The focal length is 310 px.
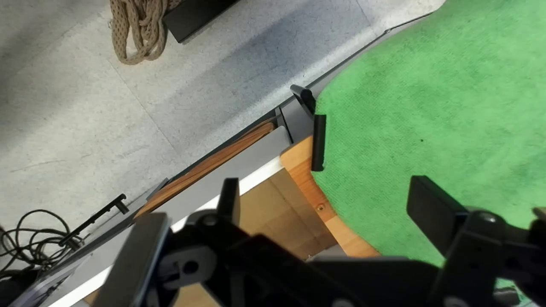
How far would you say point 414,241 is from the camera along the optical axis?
0.271m

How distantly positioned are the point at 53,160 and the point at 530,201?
1.040 meters

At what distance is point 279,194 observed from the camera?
1.247 feet

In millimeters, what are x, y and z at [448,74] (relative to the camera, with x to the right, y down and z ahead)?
(133, -61, 239)

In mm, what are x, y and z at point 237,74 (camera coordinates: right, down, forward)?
(-91, -203, 801)

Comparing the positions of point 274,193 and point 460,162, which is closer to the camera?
point 460,162

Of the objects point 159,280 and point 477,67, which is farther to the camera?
point 477,67

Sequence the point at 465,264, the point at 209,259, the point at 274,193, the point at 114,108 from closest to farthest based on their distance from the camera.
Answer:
the point at 465,264 → the point at 209,259 → the point at 274,193 → the point at 114,108

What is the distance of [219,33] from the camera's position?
2.557 ft

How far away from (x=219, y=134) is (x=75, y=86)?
0.401 meters

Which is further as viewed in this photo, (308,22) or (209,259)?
(308,22)

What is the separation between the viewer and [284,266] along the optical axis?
8.4 centimetres

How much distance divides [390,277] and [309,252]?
0.333 metres

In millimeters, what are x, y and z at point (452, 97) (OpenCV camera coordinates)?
(138, -44, 242)

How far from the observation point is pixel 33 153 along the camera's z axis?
878mm

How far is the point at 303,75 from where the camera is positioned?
2.579 feet

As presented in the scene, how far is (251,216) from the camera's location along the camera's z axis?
0.396 meters

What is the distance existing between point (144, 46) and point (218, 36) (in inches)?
7.39

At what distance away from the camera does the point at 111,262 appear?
1.136ft

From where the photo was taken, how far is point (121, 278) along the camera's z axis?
0.280 ft

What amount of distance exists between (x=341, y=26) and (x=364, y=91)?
575 millimetres

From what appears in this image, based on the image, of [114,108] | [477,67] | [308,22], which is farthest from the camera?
[114,108]

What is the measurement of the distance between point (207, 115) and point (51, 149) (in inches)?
17.90
